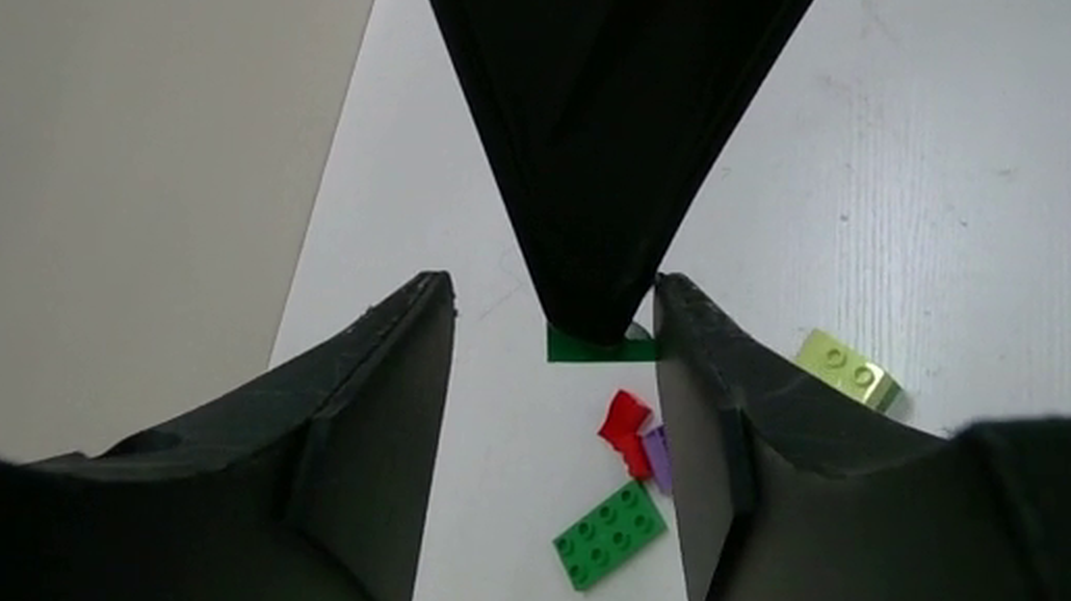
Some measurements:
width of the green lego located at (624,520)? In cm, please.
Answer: 3.4 cm
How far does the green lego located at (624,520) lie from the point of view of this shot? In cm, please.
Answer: 45.1 cm
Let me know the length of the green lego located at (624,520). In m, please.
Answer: 0.063 m
